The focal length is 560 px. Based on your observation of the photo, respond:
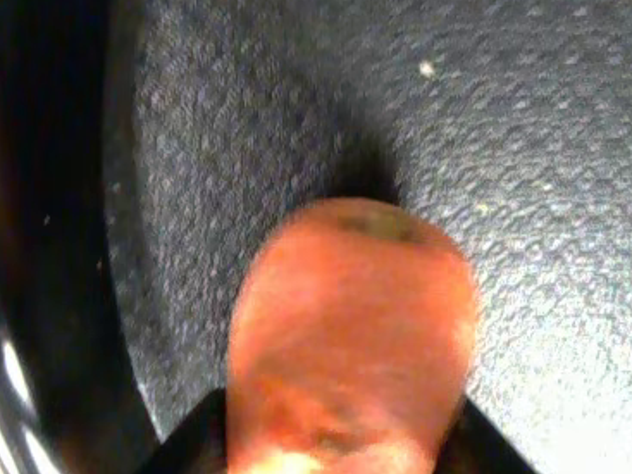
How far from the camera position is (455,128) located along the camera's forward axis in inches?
3.32

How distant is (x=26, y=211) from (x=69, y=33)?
0.077 ft

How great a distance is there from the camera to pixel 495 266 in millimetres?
96

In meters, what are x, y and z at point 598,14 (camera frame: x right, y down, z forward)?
(0.041, -0.032, 0.077)

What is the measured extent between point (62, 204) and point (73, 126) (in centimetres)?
1.1

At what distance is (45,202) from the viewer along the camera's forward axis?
7.6 cm

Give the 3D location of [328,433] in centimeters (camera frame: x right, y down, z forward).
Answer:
(0.2, 2.5, 7.2)

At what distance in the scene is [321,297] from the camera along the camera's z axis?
2.91 inches

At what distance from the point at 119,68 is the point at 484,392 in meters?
0.088

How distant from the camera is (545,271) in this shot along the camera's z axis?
0.097 meters

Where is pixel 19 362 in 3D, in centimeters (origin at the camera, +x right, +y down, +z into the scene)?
(-4.1, 1.7, 7.9)

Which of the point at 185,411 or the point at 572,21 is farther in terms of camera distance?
the point at 185,411

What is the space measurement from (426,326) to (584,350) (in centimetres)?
5.0

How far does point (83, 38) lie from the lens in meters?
0.073

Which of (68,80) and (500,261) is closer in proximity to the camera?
(68,80)

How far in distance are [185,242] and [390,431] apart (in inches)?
1.74

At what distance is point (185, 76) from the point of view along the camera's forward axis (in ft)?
0.262

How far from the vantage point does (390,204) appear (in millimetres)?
90

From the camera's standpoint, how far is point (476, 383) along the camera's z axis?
10.9 centimetres

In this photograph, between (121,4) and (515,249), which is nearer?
(121,4)
